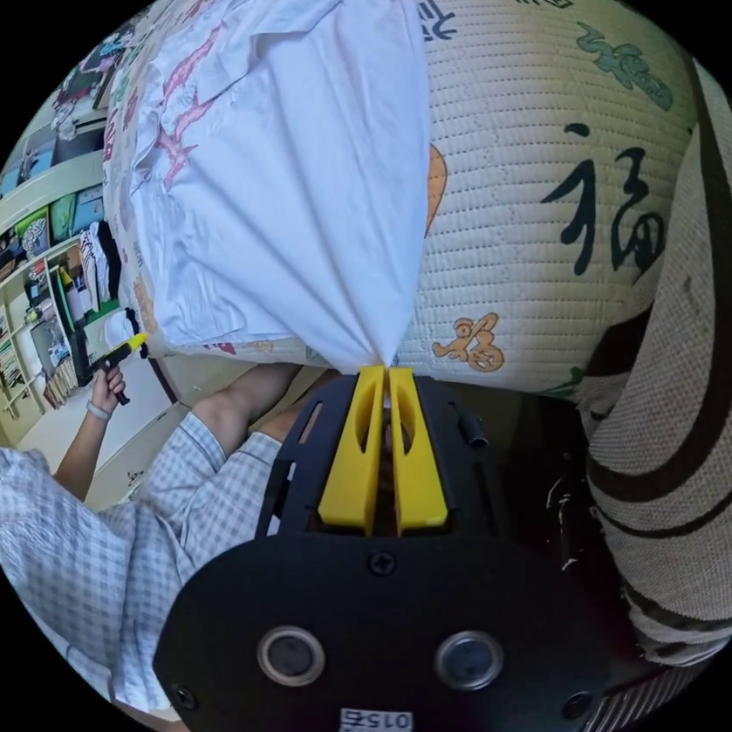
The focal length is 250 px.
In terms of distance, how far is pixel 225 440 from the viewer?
42.8cm

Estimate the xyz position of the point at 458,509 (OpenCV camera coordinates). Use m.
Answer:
(0.024, 0.039, 0.056)

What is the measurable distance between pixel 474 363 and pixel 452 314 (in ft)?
0.139

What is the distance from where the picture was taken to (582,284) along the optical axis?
106mm

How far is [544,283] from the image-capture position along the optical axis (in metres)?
0.119

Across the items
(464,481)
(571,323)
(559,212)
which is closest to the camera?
(464,481)

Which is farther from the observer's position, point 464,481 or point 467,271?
point 467,271

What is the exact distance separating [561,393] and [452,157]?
18.6 centimetres

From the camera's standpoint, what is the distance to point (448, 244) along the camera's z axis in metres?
0.137

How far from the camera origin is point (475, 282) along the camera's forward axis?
0.141 meters

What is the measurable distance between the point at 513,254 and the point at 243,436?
0.542 m

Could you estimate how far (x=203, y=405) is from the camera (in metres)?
0.450

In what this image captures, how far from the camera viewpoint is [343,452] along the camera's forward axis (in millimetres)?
76

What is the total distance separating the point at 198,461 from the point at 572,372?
53.6 cm

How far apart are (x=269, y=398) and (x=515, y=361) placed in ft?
1.785

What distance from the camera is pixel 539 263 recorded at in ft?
0.376

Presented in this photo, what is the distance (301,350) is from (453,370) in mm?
155

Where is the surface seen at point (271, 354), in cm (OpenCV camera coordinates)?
(-11.5, -1.4, 28.8)

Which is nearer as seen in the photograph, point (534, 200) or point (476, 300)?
point (534, 200)

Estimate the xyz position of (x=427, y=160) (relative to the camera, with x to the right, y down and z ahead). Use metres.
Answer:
(0.034, -0.122, 0.113)

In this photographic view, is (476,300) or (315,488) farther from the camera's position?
(476,300)

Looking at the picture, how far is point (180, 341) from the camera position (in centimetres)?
37.1

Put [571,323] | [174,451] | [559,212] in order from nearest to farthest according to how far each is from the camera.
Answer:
1. [559,212]
2. [571,323]
3. [174,451]
